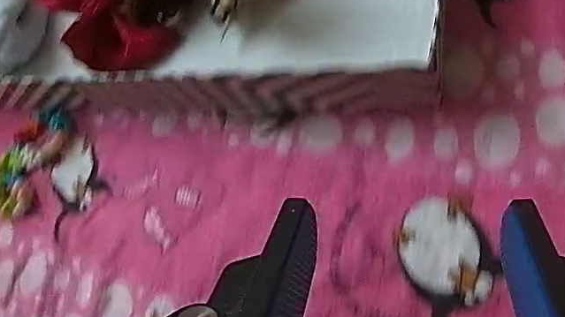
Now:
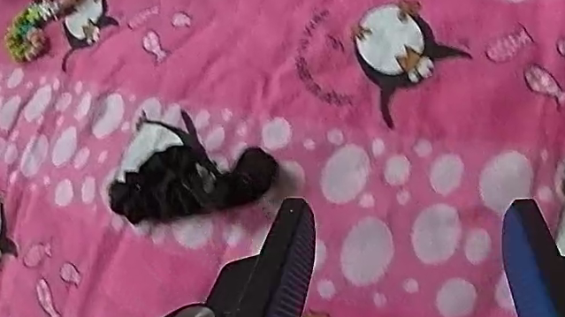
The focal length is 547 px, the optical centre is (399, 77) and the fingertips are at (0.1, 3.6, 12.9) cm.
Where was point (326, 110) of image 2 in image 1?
out of view
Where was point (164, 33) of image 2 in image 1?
[168, 212]
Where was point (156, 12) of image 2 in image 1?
[155, 181]
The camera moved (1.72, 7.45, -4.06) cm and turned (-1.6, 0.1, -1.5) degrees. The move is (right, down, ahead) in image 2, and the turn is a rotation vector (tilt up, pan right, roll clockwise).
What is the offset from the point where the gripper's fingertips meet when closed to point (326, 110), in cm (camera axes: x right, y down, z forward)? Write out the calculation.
In image 1: out of view, so can't triangulate
Estimated depth ≈ 22.6 cm
Right of the camera = (x − centre x) × depth ÷ focal length = (326 − 399) × 22.6 ÷ 547 = -3.0 cm
Down from the camera = (y − centre y) × depth ÷ focal length = (110 − 77) × 22.6 ÷ 547 = 1.4 cm
Offset = (right, down, depth) − fingertips = (-3.0, 1.4, 22.6) − (0.1, 3.6, 12.9) = (-3.1, -2.2, 9.7) cm
Would closing now pinch that exact spot? no
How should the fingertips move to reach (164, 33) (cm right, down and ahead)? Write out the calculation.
In image 1: (168, 212)
Lens distortion: too large to triangulate
Estimated depth ≈ 26.5 cm
Right of the camera ≈ -12.2 cm
Down from the camera ≈ -2.3 cm
Offset = (right, down, depth) − fingertips = (-12.2, -2.3, 26.5) − (0.1, 3.6, 12.9) = (-12.3, -5.9, 13.6) cm
Would closing now pinch that exact spot? no
